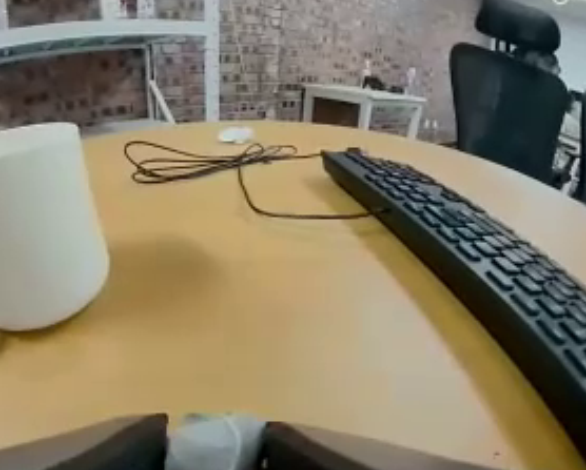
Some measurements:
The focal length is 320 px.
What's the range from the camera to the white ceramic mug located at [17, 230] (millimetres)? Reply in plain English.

The camera is separated from the white ceramic mug located at [17, 230] by 101 mm.

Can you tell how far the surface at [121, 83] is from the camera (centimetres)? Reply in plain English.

The distance from the camera to the surface at [121, 83] is 134.3 cm.

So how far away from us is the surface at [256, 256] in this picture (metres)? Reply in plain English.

The surface at [256, 256] lies at roughly 0.209 m from the camera.

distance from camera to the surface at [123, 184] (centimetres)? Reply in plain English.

The estimated depth of the surface at [123, 184] from the camera is 30.6 cm.

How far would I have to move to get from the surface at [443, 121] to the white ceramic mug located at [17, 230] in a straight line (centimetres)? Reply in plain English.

The estimated distance from the white ceramic mug located at [17, 230] to the surface at [443, 121] is 429.1 cm.

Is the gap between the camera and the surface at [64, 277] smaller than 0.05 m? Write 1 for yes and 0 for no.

0

